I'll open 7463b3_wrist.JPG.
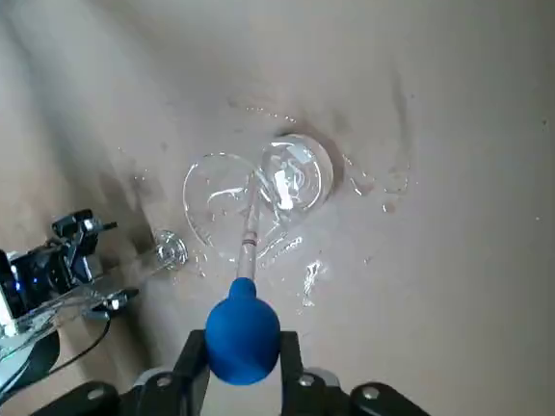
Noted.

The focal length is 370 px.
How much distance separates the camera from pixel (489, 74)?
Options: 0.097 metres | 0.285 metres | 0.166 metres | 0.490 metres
0.285 metres
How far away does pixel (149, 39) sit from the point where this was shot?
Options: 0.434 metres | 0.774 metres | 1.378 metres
0.434 metres
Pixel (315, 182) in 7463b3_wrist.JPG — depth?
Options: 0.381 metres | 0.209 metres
0.381 metres
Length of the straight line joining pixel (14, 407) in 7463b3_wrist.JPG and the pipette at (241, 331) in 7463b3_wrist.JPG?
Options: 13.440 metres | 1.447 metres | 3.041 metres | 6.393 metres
1.447 metres
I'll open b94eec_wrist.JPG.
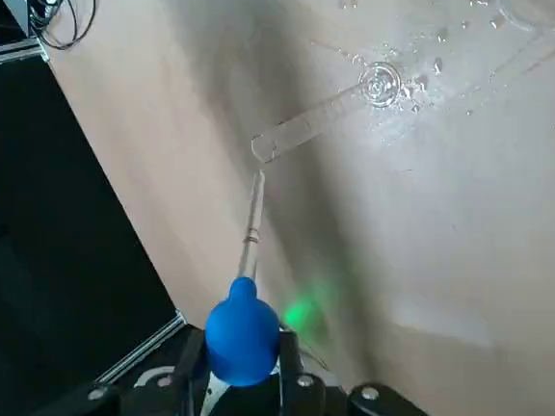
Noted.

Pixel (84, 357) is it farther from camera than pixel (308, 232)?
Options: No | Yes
Yes
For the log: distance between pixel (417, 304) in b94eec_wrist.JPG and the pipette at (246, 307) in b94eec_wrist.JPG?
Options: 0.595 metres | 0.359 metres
0.595 metres
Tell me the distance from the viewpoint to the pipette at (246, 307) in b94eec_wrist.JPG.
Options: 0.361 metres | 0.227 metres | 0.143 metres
0.143 metres
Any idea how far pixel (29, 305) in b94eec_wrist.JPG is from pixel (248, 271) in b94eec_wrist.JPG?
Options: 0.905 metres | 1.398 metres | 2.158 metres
1.398 metres
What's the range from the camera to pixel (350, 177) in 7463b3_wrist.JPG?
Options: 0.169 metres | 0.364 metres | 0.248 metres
0.364 metres
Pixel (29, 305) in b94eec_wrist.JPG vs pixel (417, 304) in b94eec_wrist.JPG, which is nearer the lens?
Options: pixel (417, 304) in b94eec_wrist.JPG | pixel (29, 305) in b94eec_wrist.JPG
pixel (417, 304) in b94eec_wrist.JPG
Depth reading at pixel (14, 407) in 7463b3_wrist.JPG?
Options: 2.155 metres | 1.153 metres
1.153 metres
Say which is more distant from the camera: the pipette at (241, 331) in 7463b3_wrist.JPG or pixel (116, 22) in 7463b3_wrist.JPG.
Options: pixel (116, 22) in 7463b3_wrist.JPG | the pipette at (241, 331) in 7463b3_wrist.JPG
pixel (116, 22) in 7463b3_wrist.JPG
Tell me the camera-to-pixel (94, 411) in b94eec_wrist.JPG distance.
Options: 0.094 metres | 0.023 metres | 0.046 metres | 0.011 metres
0.094 metres
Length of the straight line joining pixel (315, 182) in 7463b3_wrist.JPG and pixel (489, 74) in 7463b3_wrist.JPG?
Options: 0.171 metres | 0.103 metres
0.171 metres
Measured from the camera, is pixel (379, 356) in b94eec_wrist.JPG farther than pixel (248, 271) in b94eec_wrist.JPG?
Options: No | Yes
Yes
